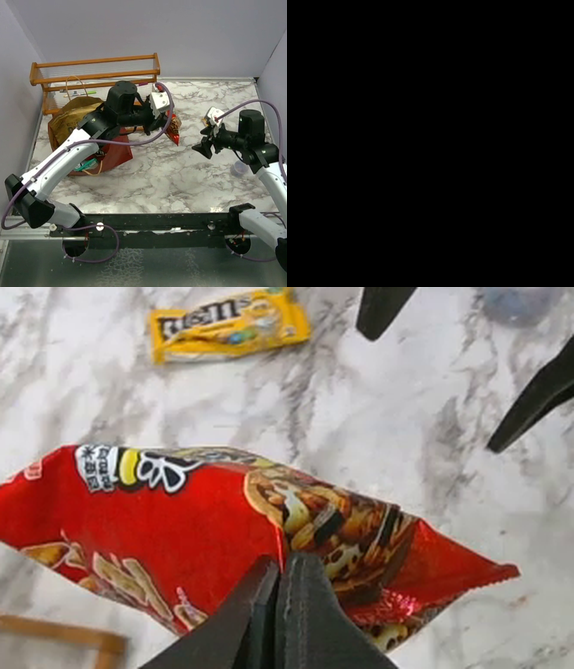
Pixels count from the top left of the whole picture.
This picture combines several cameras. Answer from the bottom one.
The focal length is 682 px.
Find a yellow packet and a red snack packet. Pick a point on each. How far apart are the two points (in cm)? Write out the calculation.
Yellow packet: at (228, 324), depth ≈ 53.8 cm
Red snack packet: at (190, 529), depth ≈ 15.7 cm
Difference in the image plane ≈ 14.3 cm
Depth difference = 53.8 − 15.7 = 38.1 cm
Distance = √(difference in the image plane² + depth difference²) = √(14.3² + 38.1²) = 40.7 cm
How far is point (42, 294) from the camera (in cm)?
60.6
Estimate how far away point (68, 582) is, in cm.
50.0
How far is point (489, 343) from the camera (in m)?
0.529
